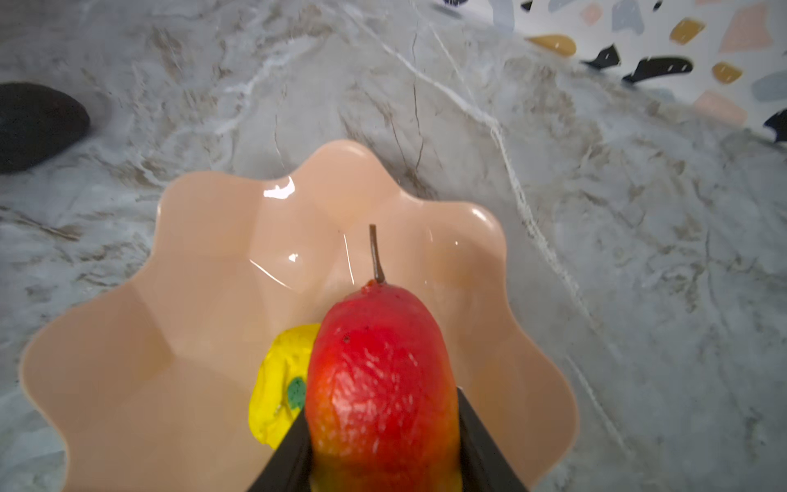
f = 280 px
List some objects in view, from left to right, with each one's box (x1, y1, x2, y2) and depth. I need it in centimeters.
- pink scalloped bowl: [20, 141, 578, 492], 15.3 cm
- yellow object: [249, 323, 320, 450], 12.4 cm
- yellow object: [528, 34, 576, 57], 32.4 cm
- black stone: [582, 44, 621, 70], 31.3 cm
- black stone: [622, 57, 693, 84], 30.5 cm

